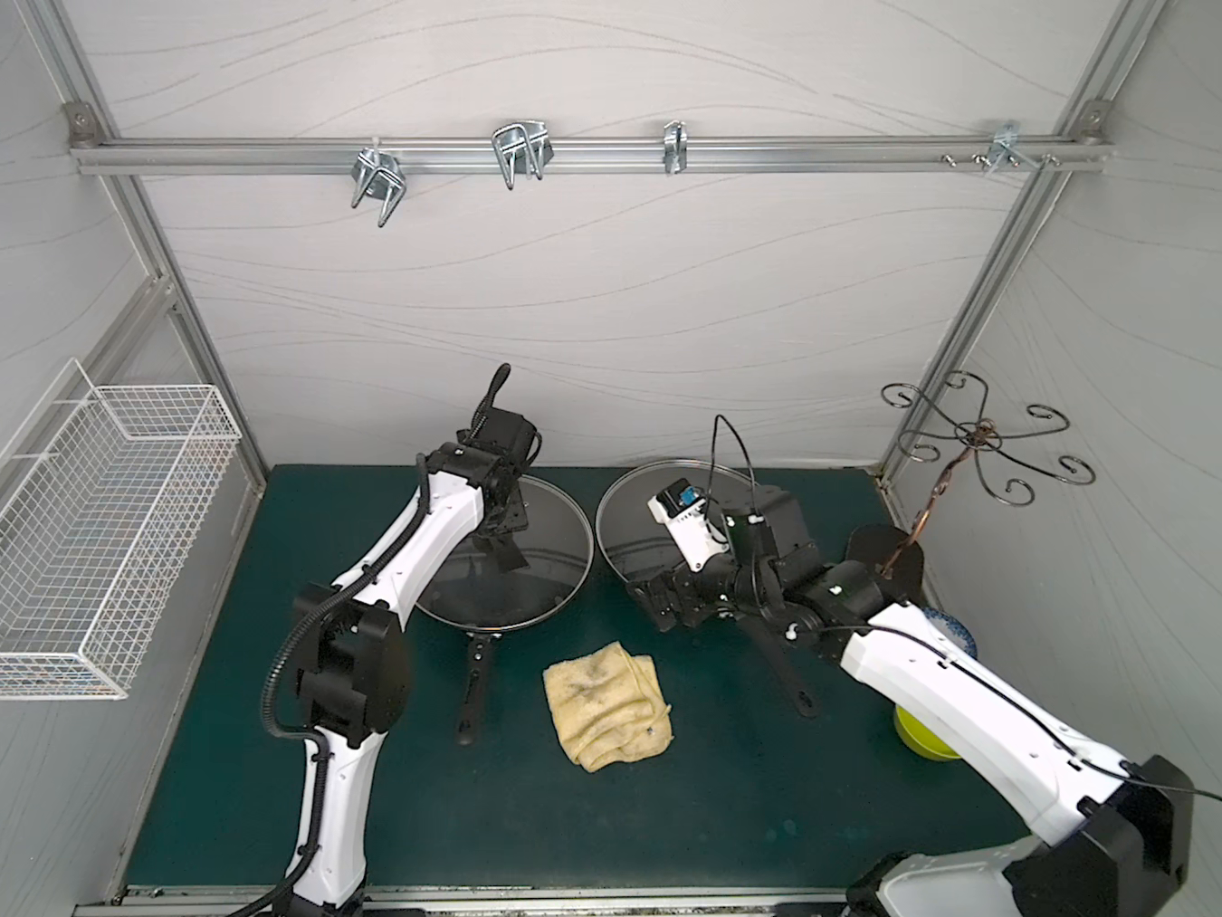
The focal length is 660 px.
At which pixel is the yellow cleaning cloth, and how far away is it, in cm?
(608, 706), 92.4 cm
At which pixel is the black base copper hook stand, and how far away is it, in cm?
(969, 431), 84.4 cm
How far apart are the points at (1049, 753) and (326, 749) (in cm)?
55.6
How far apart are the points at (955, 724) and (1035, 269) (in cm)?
76.4
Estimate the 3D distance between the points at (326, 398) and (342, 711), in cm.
71.1
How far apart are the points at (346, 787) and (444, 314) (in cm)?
70.0
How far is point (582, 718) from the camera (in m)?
0.916
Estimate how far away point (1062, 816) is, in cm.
42.4
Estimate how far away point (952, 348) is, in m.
1.046
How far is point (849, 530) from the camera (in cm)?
114.5
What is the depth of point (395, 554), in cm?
59.9
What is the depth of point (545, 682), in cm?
95.3
